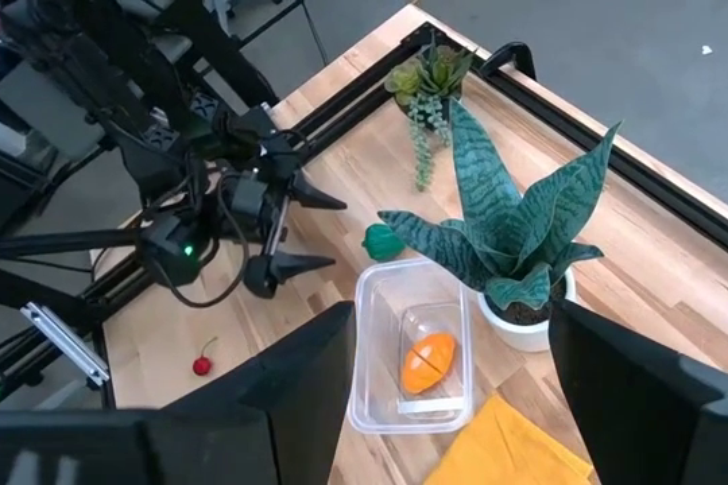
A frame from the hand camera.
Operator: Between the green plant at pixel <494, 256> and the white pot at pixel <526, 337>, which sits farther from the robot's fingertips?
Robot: the white pot
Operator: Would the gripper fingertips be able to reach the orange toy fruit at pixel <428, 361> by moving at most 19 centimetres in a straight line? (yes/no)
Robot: no
